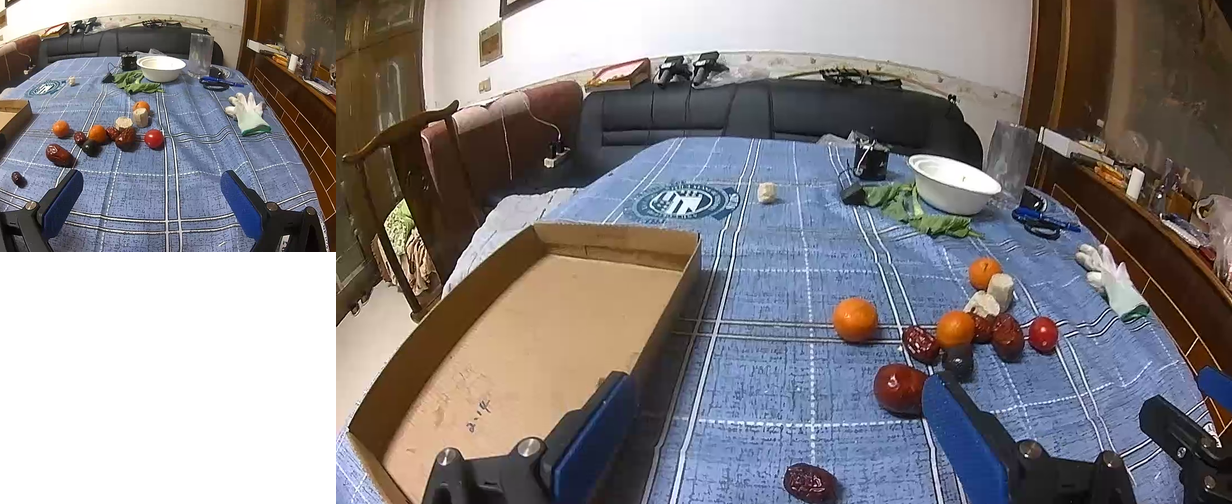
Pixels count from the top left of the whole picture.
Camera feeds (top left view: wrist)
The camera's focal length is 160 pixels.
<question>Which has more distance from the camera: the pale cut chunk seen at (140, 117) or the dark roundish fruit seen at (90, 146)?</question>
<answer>The pale cut chunk, I'd say.</answer>
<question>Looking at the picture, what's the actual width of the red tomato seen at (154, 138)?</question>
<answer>Roughly 0.029 meters.</answer>
